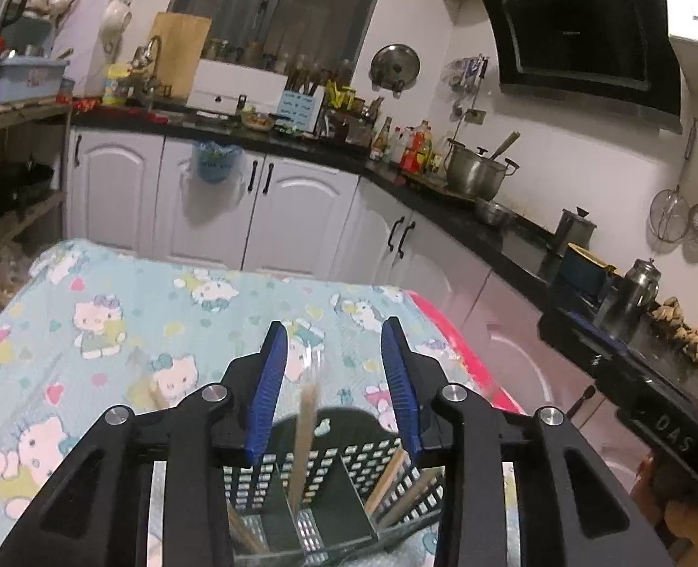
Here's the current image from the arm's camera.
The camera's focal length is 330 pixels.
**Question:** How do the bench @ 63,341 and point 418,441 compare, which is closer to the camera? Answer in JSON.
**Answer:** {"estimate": "point 418,441"}

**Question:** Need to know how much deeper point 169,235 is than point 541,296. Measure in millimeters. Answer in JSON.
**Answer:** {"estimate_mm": 663}

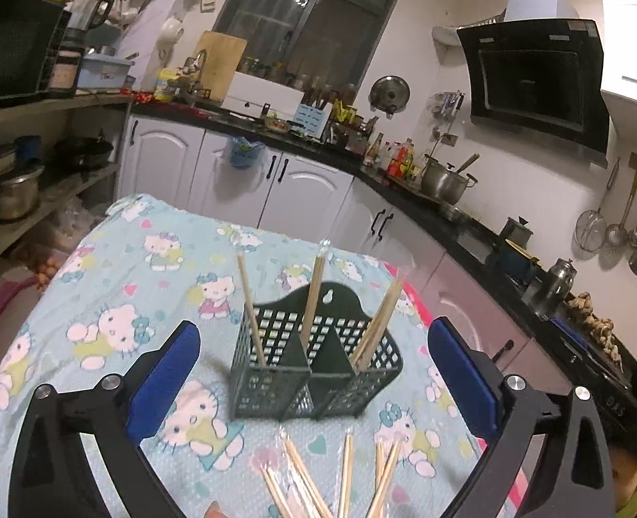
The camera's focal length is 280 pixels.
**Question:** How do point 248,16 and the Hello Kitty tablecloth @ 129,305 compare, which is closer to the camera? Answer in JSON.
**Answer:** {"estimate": "Hello Kitty tablecloth @ 129,305"}

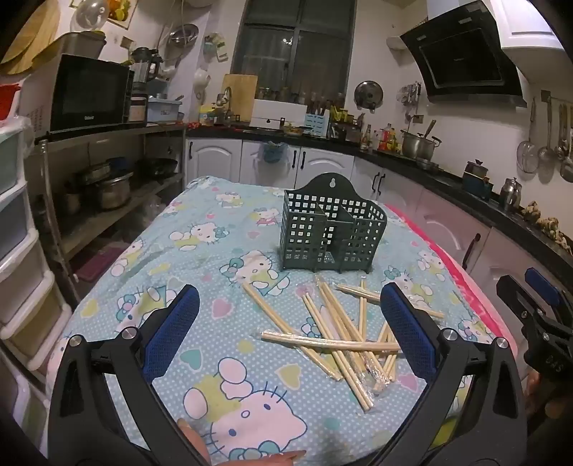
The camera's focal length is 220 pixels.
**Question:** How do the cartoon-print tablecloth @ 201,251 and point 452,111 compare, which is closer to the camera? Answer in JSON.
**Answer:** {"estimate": "cartoon-print tablecloth @ 201,251"}

